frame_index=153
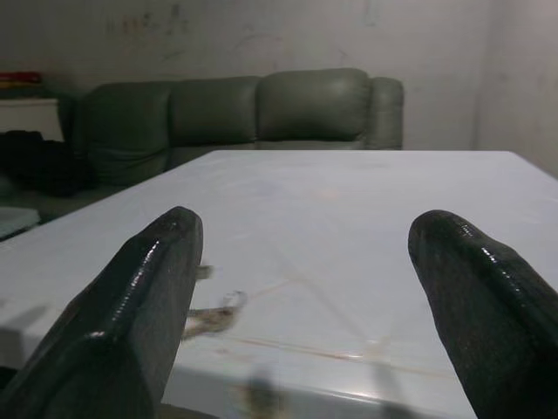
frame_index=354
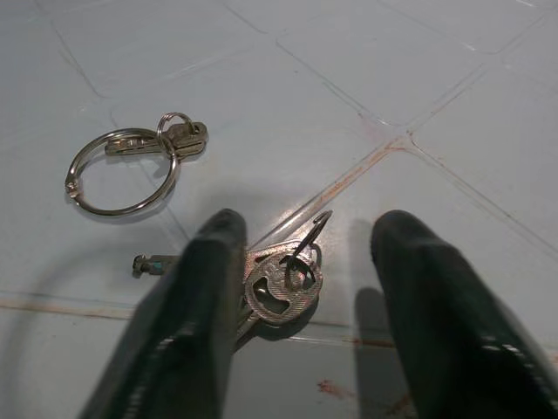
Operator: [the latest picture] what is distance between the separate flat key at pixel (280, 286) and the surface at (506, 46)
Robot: 22.7 cm
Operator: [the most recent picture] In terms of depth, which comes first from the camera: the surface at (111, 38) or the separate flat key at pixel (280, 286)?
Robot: the separate flat key at pixel (280, 286)
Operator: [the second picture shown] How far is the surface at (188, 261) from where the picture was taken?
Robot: 7.9 cm
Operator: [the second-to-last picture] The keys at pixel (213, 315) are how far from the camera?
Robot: 27.8 cm
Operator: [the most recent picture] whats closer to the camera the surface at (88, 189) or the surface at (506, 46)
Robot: the surface at (88, 189)
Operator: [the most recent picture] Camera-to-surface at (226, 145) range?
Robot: 15.3 cm
